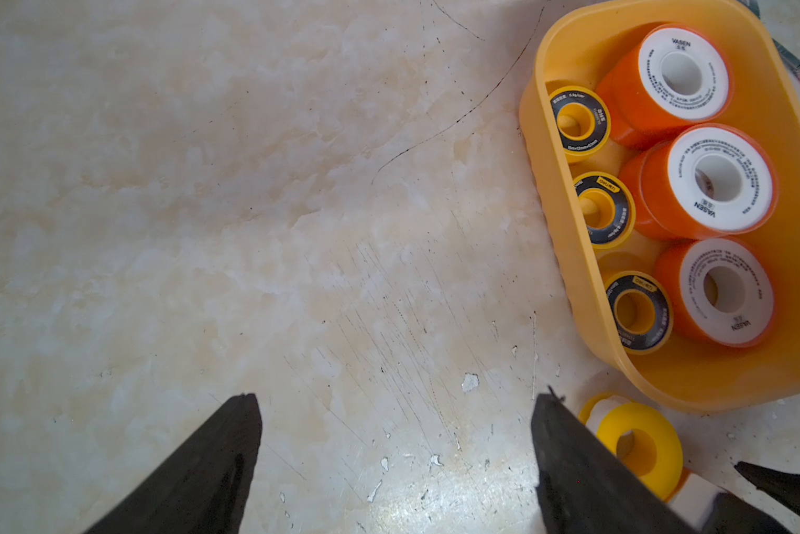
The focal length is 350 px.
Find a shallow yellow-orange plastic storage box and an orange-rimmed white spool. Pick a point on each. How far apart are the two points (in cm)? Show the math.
Shallow yellow-orange plastic storage box: at (696, 376), depth: about 22.7 cm
Orange-rimmed white spool: at (664, 89), depth: about 23.6 cm
Gap across the image: about 17.7 cm
Depth gap = 23.6 - 22.7 = 0.9 cm
Total distance = sqrt(gap across the image^2 + depth gap^2) = sqrt(17.7^2 + 0.9^2) = 17.7 cm
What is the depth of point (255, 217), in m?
0.27
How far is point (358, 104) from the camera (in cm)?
28.9
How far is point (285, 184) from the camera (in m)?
0.28
